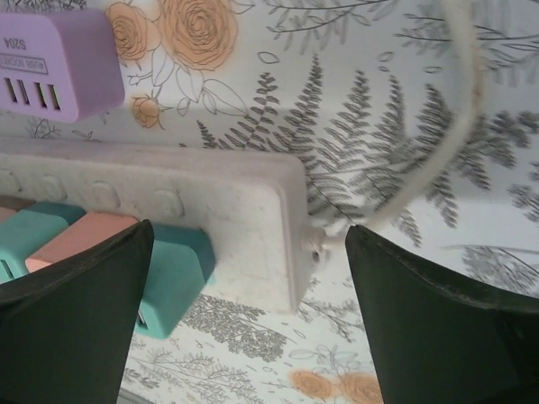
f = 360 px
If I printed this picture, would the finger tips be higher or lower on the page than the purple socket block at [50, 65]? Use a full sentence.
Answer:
In the picture, the finger tips appear lower than the purple socket block at [50, 65].
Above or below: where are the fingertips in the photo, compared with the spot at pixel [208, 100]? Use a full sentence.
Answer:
The fingertips appear below the spot at pixel [208, 100] in the photo.
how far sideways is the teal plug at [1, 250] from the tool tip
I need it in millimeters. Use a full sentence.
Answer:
The sideways correction needed to align the end effector with the teal plug at [1, 250] is 123 mm to the left.
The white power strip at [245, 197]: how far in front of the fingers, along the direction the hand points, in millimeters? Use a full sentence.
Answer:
The forward distance from the fingertips along the gripper's axis to the white power strip at [245, 197] is 9 mm.
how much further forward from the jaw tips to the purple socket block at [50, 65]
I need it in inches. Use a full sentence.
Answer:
Depth-wise, along the approach, the purple socket block at [50, 65] lies in front of the fingers by 2.5 in.
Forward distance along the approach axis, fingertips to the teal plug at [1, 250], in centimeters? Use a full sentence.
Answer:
Looking down the gripper's axis, the fingertips are behind the teal plug at [1, 250] by 0.6 cm.
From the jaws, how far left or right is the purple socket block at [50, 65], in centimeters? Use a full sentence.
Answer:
The horizontal offset in the image from the tool tip to the purple socket block at [50, 65] is 9.0 cm to the left.
